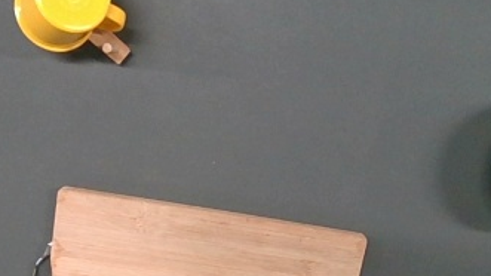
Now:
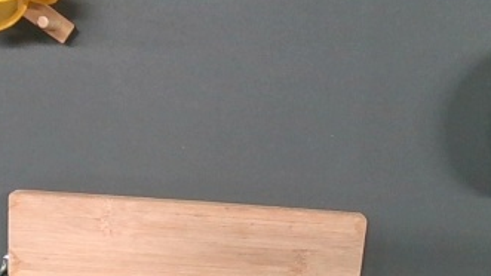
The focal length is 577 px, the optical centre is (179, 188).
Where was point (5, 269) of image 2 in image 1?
[47, 254]
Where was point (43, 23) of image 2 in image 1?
[107, 48]
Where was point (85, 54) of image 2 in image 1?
[136, 74]
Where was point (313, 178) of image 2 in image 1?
[324, 200]
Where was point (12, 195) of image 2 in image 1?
[61, 191]
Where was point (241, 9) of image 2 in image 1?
[276, 49]
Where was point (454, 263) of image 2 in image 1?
out of view
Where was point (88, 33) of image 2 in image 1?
[140, 56]
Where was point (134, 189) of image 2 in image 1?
[167, 195]
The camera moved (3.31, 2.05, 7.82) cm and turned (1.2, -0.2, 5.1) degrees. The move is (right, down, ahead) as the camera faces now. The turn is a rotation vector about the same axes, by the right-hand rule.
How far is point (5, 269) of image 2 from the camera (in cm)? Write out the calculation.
Match in image 1: (47, 254)
Lens distortion: small
With the camera's turn undone = (47, 254) rotated by (-1.2, 0.2, -5.1) degrees = (56, 278)
Disparity in x = 56 - 5 = 51 px
Pixels from centre = 56 - 179 = -123 px
Depth = (focal length * move right - pixels from centre * move ahead) / disparity = (577 * 3.31 - (-123) * 7.82) / 51 = (1909.87 - (-961.86)) / 51 = 2871.73 / 51 = 56.3 cm
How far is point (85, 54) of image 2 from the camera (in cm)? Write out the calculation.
Match in image 1: (136, 74)
Lens distortion: small
With the camera's turn undone = (136, 74) rotated by (-1.2, 0.2, -5.1) degrees = (129, 91)
Disparity in x = 129 - 85 = 44 px
Pixels from centre = 129 - 179 = -50 px
Depth = (focal length * move right - pixels from centre * move ahead) / disparity = (577 * 3.31 - (-50) * 7.82) / 44 = (1909.87 - (-391)) / 44 = 2300.87 / 44 = 52.3 cm
